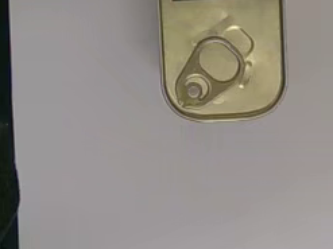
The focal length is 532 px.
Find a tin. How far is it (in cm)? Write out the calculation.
Pixel: (222, 4)
Edge pixels: (159, 8), (281, 4)
Size in pixels = √((281 - 159)² + (8 - 4)²) = 122 px
True size ≈ 5.5 cm
Distance from the camera = focal length × true size / size in pixels = 532 × 5.5 / 122 = 24.0 cm
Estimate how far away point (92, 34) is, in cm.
27.4
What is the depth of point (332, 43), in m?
0.293
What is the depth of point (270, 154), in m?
0.292
